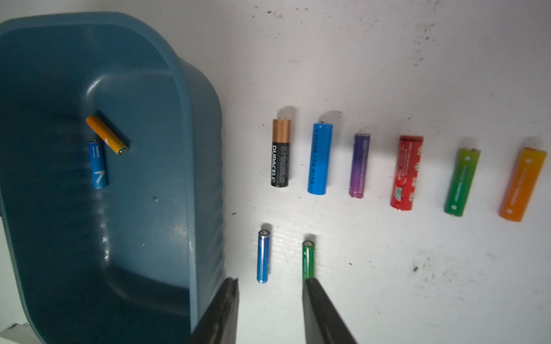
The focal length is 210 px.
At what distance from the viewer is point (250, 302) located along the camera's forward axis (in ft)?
0.666

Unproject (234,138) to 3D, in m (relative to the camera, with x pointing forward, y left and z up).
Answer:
(0.173, 0.034, 0.026)

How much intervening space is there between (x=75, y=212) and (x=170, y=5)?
0.649ft

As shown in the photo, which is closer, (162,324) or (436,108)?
(436,108)

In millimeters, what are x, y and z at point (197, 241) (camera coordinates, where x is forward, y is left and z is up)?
(122, 46, -38)

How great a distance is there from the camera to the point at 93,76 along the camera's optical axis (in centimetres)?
18.0

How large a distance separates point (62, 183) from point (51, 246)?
53 millimetres

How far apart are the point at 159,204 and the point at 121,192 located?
0.043 metres

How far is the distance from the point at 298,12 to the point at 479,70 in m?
0.120

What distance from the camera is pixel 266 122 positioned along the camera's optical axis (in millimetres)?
167

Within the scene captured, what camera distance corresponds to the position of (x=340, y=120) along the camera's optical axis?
15.7 cm

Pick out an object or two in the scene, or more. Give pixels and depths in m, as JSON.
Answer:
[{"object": "black-and-copper battery", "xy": [281, 153], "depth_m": 0.157}, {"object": "purple battery", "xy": [360, 165], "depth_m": 0.153}, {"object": "orange battery", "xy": [105, 135], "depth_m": 0.182}, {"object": "sky-blue battery", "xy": [319, 159], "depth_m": 0.154}, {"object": "blue battery", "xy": [98, 165], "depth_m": 0.193}]

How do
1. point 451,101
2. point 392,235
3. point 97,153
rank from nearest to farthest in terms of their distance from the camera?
point 451,101 < point 392,235 < point 97,153

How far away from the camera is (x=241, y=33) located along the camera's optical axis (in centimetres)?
15.7

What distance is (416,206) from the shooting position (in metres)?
0.160

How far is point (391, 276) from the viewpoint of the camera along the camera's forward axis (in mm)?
174

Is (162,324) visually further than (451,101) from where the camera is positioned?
Yes

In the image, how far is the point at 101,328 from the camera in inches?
7.50
